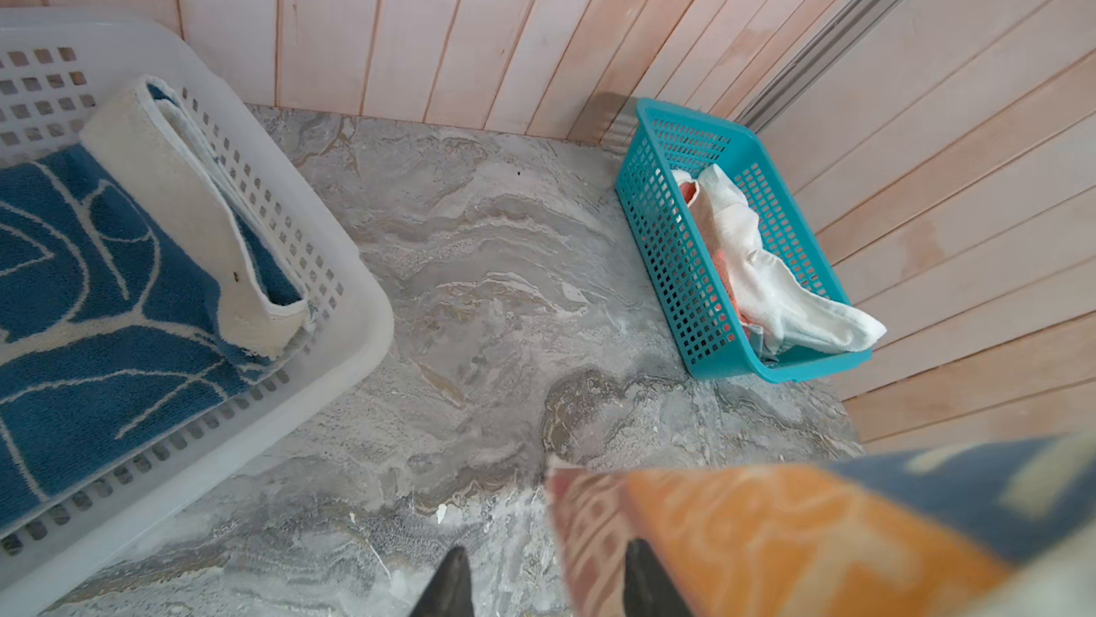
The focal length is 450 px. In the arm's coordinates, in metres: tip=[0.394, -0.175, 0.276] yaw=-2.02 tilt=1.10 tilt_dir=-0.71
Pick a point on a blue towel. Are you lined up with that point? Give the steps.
Blue towel: pixel (76, 355)
Where the gripper would land if lowered straight down: (358, 607)
Gap right in the picture: about -0.180 m
Gap up in the picture: about 0.113 m
Picture right, in the arm's axes = (cos(yaw), sin(yaw)) = (cos(-2.02), sin(-2.02)) = (-0.434, -0.901)
Picture up, in the arm's axes = (-sin(yaw), cos(yaw)) = (0.901, -0.434)
Move = gap right * picture right + gap up * picture up = -0.180 * (-0.434, -0.901) + 0.113 * (0.901, -0.434) = (0.180, 0.113) m
Goal = tip + move = (0.394, -0.175) + (0.180, 0.113) = (0.574, -0.062) m
Distance to move = sqrt(0.180^2 + 0.113^2) = 0.213 m
Lined up (within 0.02 m)? 0.213 >= 0.02, so no
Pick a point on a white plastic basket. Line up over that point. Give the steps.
White plastic basket: pixel (19, 73)
Where the gripper would land if lowered straight down: (358, 607)
Gap right in the picture: about -0.242 m
Gap up in the picture: about 0.235 m
Picture right, in the arm's axes = (cos(yaw), sin(yaw)) = (cos(-2.02), sin(-2.02)) = (-0.434, -0.901)
Picture up, in the arm's axes = (-sin(yaw), cos(yaw)) = (0.901, -0.434)
Move = gap right * picture right + gap up * picture up = -0.242 * (-0.434, -0.901) + 0.235 * (0.901, -0.434) = (0.317, 0.116) m
Goal = tip + move = (0.394, -0.175) + (0.317, 0.116) = (0.711, -0.059) m
Distance to move = sqrt(0.317^2 + 0.116^2) = 0.338 m
Already lined up (within 0.02 m)? 0.338 >= 0.02, so no
